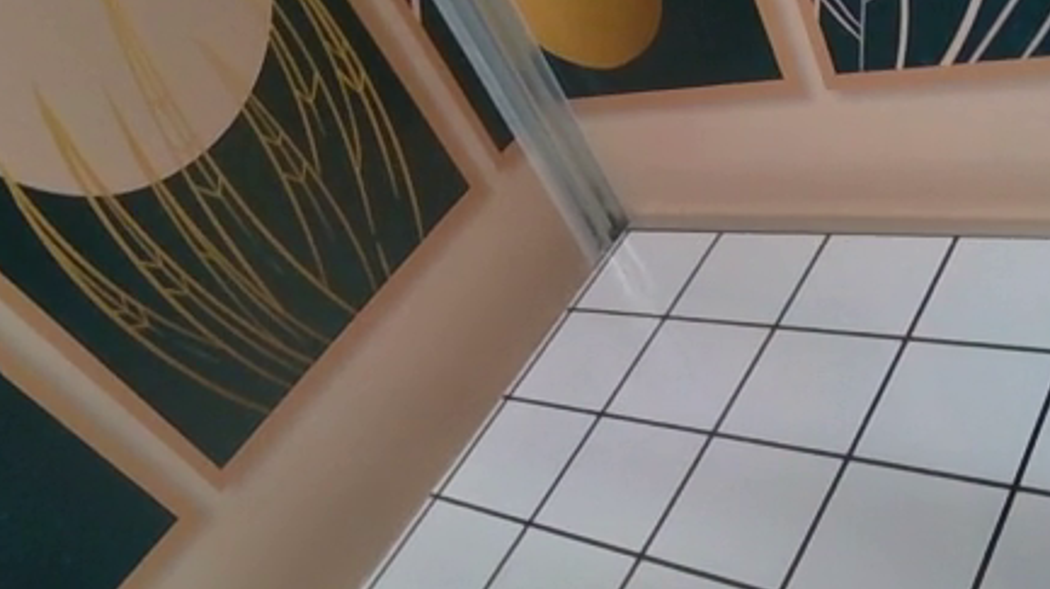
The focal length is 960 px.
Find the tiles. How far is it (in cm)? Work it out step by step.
Position in the image: (1012, 449)
Edges: (887, 393), (1035, 420)
Size in the image = sqrt((1035 - 887)^2 + (420 - 393)^2) = 150 px
Real size ≈ 9.0 cm
Distance from the camera = focal length * real size / size in the image = 960 * 9.0 / 150 = 57.6 cm
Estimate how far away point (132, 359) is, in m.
0.616
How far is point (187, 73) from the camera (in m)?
0.620
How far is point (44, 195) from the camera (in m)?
0.566
